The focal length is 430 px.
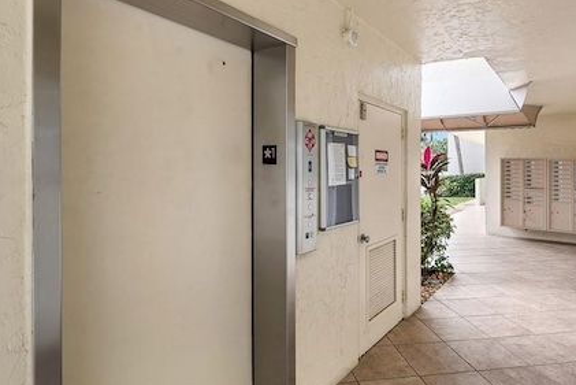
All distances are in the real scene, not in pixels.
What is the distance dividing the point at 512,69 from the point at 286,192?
3411mm

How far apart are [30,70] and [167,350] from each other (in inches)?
48.0

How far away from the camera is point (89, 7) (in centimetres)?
160

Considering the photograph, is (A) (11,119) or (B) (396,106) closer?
(A) (11,119)

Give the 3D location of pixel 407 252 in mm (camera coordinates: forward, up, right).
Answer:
(3939, -571, 1122)

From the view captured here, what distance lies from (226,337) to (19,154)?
1.35 metres

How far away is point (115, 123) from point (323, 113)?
4.08 feet

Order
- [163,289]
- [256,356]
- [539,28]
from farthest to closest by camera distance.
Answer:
[539,28], [256,356], [163,289]

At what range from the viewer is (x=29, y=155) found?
1214 millimetres

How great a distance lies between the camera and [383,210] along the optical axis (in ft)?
11.4

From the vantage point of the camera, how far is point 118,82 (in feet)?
5.56

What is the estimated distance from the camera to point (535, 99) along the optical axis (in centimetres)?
629

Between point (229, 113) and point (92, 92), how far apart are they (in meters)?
0.71

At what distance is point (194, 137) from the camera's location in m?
2.00

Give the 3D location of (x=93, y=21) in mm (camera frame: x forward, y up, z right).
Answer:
(1613, 610, -695)

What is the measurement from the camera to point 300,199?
2275 mm

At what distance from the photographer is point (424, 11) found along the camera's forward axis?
9.23 ft

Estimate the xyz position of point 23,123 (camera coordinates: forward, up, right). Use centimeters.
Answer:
(121, 18, -72)

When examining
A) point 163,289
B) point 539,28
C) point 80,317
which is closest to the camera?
point 80,317

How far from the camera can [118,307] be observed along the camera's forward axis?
168 cm

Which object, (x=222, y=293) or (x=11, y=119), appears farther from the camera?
(x=222, y=293)

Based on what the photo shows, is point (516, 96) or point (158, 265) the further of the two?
point (516, 96)

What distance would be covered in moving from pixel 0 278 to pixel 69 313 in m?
0.41
